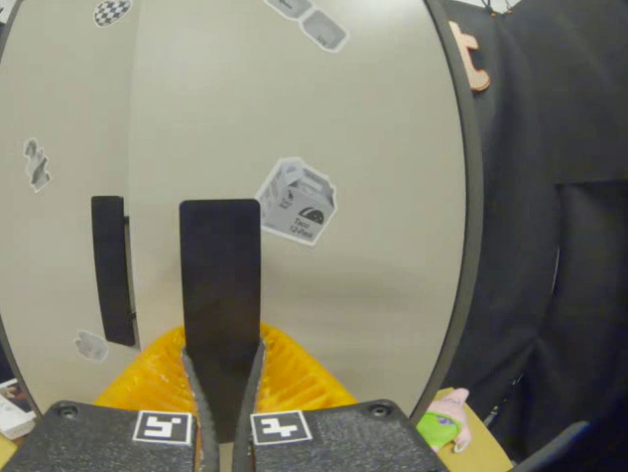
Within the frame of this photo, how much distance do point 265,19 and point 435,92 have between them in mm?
115

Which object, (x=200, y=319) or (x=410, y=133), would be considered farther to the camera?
(x=410, y=133)

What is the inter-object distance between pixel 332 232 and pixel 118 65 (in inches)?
6.45

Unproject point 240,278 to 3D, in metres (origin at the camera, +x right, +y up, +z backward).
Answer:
(-0.027, -0.019, -0.117)

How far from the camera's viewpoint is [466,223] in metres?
0.184

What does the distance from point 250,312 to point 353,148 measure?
10.9 cm

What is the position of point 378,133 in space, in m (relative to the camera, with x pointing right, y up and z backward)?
(0.039, 0.063, -0.169)

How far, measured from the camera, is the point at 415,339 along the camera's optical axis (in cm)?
18.8

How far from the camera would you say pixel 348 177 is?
0.168 meters

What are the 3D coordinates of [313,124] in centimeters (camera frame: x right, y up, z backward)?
(0.2, 6.7, -16.1)

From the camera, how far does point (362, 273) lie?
17.6cm

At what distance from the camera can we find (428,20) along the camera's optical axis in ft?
0.542

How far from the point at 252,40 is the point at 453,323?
23.2 centimetres

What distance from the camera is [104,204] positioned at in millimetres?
139

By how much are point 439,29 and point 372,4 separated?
0.052m

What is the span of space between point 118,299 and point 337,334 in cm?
12.5

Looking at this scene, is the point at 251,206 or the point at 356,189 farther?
the point at 356,189

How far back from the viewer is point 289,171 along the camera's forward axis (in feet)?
0.525

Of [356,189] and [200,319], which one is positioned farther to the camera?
[356,189]

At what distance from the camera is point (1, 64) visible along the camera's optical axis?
0.345 feet

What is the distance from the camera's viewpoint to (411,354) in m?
0.189
